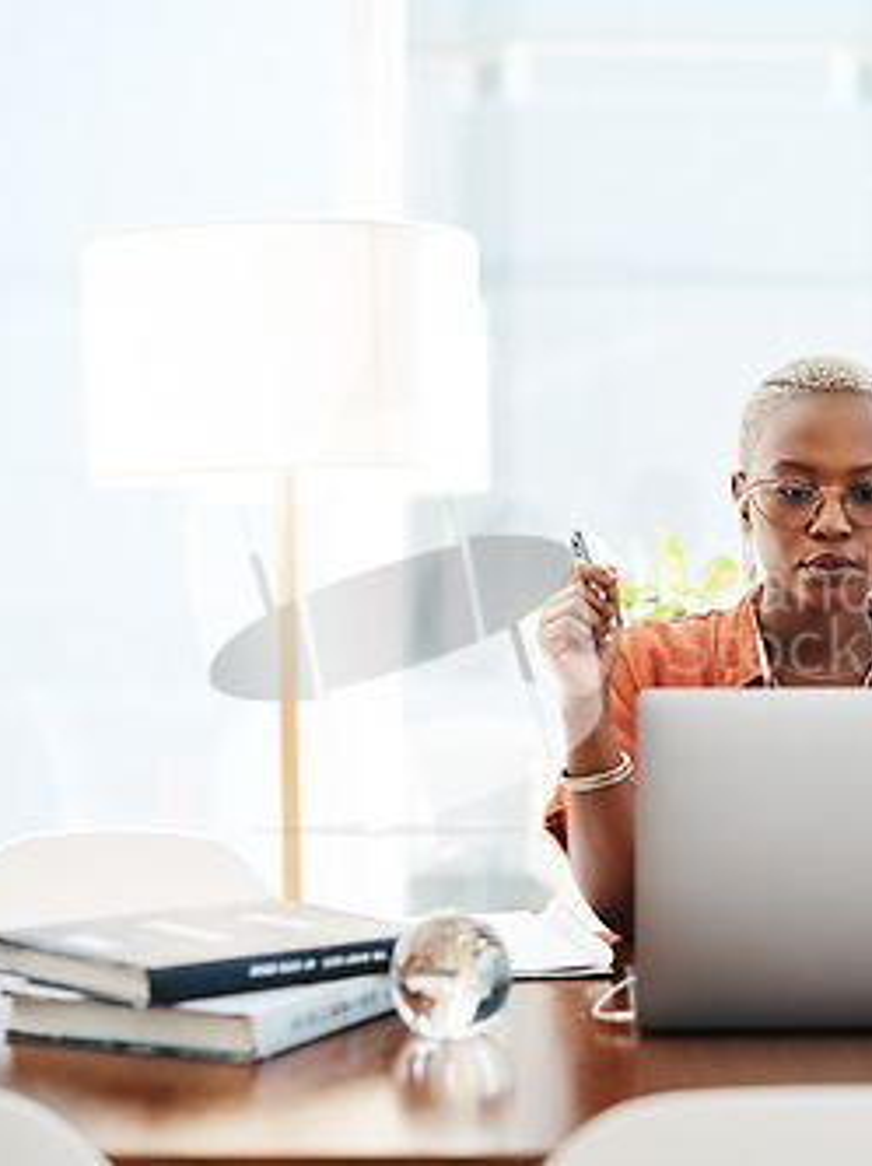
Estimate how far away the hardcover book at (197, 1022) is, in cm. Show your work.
Opposite edges: (6, 1024), (391, 1015)
Real span ≈ 27.2 cm
Span in the image = √((391 − 6)² + (1024 − 1015)²) = 385 px
Focal length ≈ 1720 px
Distance from the camera = focal length × real span ÷ span in the image = 1720 × 27.2 ÷ 385 = 121.5 cm
